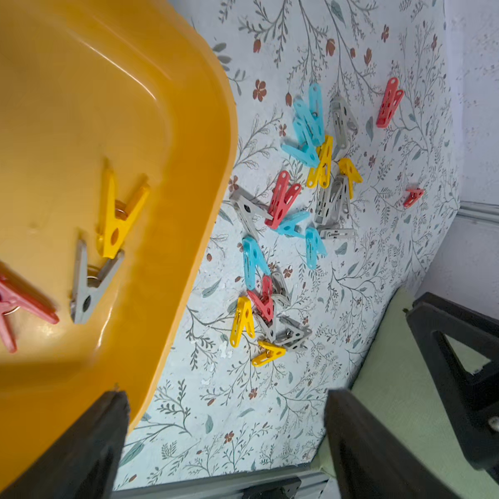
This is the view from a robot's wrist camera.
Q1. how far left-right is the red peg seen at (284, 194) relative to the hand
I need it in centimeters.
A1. 5.4 cm right, approximately.

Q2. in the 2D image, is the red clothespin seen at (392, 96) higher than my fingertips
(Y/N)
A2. Y.

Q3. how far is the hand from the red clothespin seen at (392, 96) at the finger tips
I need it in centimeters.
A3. 43.0 cm in a straight line.

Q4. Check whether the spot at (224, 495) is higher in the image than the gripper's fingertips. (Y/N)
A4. N.

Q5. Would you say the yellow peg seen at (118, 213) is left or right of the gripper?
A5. For the yellow peg seen at (118, 213), it's left.

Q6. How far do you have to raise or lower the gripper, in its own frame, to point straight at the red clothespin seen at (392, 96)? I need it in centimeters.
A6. Move the gripper 8.9 cm up.

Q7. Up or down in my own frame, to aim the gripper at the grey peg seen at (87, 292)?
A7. It's down.

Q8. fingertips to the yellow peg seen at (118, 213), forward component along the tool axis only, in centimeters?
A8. 12.1 cm in the pointing direction.

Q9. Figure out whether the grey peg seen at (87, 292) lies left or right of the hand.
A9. The answer is left.

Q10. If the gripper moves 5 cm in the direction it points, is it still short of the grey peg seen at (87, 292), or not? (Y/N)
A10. Y

